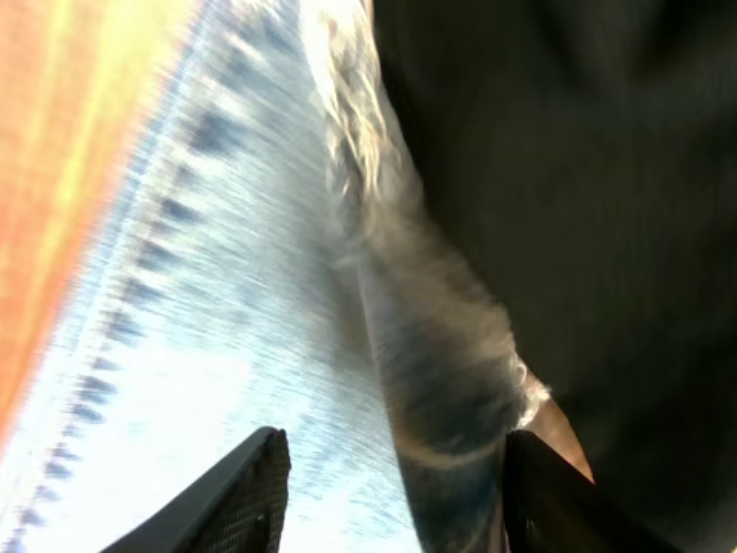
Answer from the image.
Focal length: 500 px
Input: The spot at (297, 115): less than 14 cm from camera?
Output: yes
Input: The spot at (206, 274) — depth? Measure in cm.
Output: 11.9 cm
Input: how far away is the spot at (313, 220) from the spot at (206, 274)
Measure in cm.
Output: 3.0 cm
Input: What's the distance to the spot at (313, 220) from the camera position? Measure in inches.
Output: 4.3 in
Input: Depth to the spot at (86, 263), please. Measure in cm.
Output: 12.2 cm
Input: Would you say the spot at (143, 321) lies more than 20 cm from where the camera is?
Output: no
